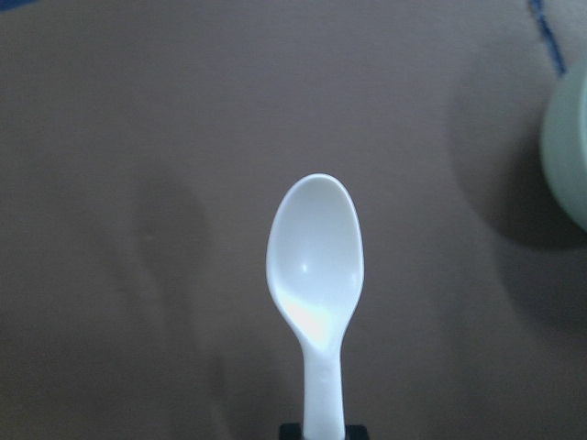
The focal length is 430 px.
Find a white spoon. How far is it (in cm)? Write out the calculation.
Position in the image: (315, 247)
Opposite edges: (277, 307), (355, 307)
Apparent span = 355 − 277 = 78 px
Real span ≈ 2.7 cm
Distance = focal length × real span ÷ apparent span = 430 × 2.7 ÷ 78 = 14.9 cm
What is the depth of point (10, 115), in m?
0.203
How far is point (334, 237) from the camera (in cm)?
15.5
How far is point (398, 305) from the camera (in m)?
0.231
